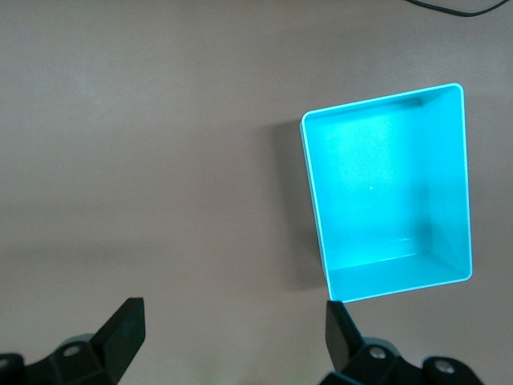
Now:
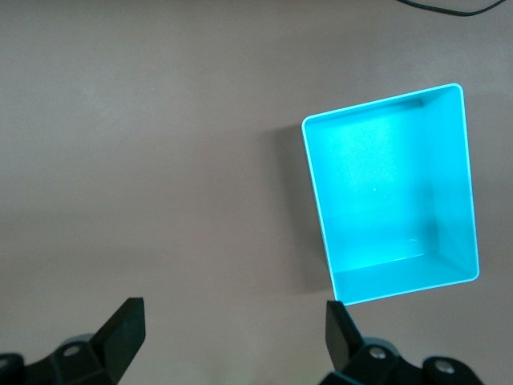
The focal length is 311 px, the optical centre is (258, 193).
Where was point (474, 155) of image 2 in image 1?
[470, 156]
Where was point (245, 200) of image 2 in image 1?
[241, 195]
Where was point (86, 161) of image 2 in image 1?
[77, 151]
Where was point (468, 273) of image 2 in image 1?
[461, 273]
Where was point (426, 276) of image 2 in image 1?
[420, 275]
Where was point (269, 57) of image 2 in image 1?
[269, 50]
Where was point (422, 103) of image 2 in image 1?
[421, 103]
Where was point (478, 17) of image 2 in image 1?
[479, 18]
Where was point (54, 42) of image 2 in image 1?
[44, 25]
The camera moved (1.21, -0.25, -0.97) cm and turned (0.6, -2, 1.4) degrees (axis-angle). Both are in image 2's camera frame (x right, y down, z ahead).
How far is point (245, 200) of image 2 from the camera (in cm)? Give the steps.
In image 1: (241, 195)
Lens distortion: small
With the camera's turn undone = (241, 195) rotated by (-0.6, 2, -1.4) degrees = (252, 199)
Parallax in x = 252 - 245 = 7 px, too small to triangulate
Estimated depth ≈ 59.3 cm
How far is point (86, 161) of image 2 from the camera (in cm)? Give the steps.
In image 1: (77, 151)
Lens distortion: small
With the camera's turn undone = (77, 151) rotated by (-0.6, 2, -1.4) degrees = (91, 159)
Parallax in x = 91 - 86 = 5 px, too small to triangulate
Estimated depth ≈ 58.7 cm
